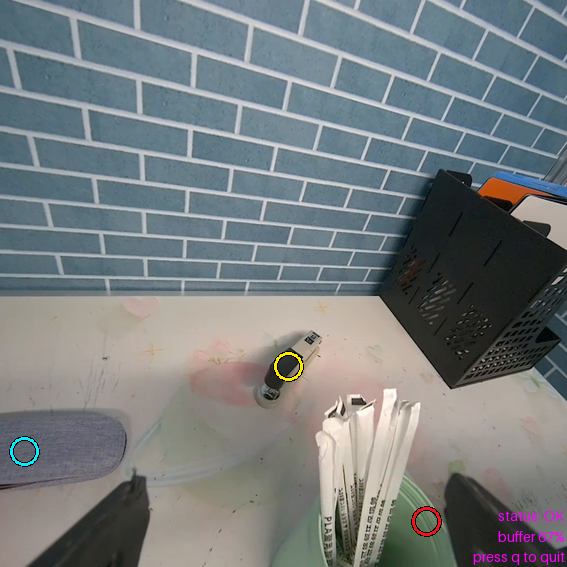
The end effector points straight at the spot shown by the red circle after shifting 9.7 centimeters to the right and 15.1 centimeters down.
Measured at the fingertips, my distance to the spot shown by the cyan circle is 34.9 centimeters.
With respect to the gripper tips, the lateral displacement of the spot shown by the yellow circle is 0.9 centimeters to the left.
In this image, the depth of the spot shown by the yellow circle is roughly 43.4 centimeters.
